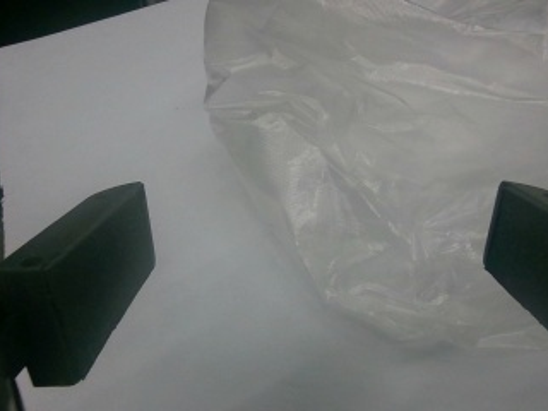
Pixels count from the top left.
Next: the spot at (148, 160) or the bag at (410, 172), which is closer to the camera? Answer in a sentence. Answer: That's the bag at (410, 172).
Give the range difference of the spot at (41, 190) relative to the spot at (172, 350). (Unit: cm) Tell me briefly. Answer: 6.7 centimetres more distance.
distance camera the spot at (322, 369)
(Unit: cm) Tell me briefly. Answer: Around 12.4 centimetres.
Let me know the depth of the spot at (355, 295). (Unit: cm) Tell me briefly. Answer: Looks like 13.3 centimetres.
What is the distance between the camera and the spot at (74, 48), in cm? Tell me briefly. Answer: Close to 33.6 centimetres.
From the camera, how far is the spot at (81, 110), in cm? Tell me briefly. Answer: About 25.7 centimetres from the camera.
